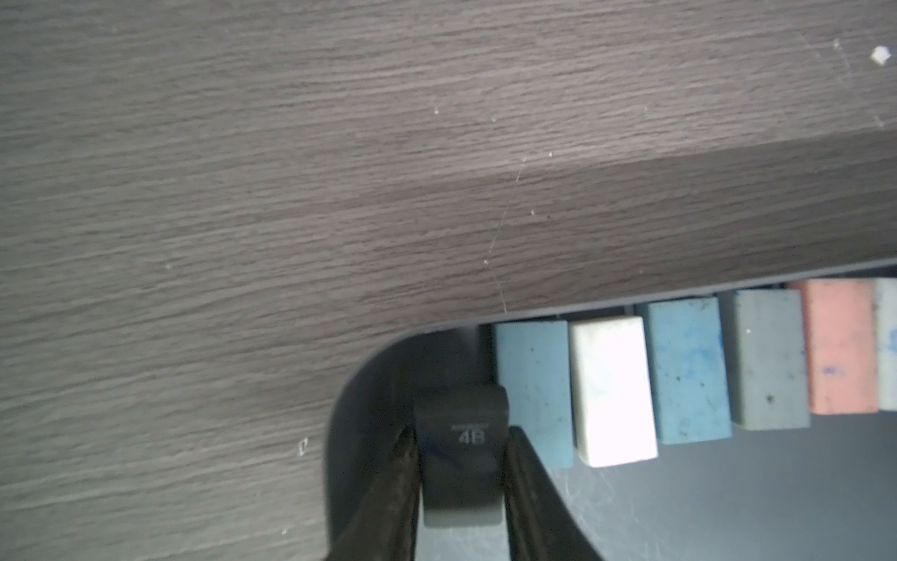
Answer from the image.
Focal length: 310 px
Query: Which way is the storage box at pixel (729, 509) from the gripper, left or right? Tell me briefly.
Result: Right, as far as I can tell.
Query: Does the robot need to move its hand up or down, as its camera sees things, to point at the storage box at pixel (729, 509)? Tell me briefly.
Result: Down, in the image.
